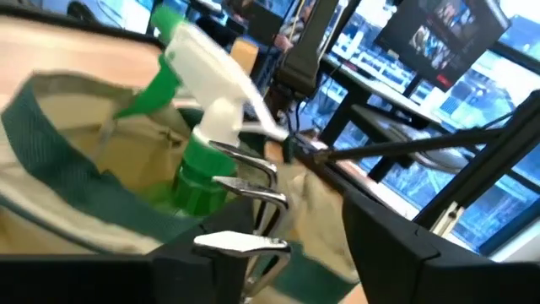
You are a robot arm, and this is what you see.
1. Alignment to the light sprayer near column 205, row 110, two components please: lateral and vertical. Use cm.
4.3 cm left, then 3.0 cm up
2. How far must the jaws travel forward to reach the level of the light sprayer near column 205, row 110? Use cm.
3.7 cm
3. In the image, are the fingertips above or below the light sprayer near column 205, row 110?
below
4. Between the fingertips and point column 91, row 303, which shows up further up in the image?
the fingertips
